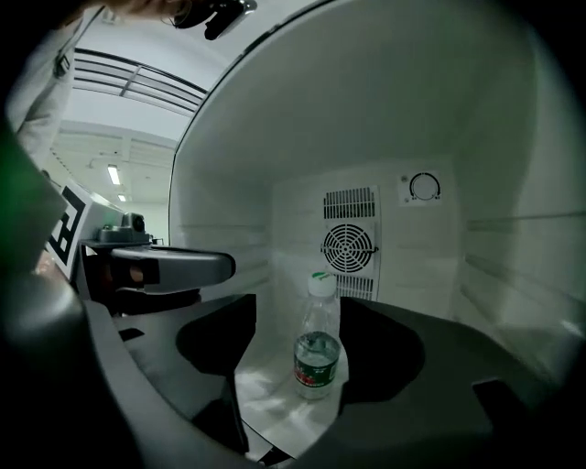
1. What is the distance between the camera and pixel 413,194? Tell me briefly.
0.158 meters.
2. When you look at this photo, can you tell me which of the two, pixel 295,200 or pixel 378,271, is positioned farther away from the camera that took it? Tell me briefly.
pixel 295,200
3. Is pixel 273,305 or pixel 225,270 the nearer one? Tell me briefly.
Pixel 225,270.
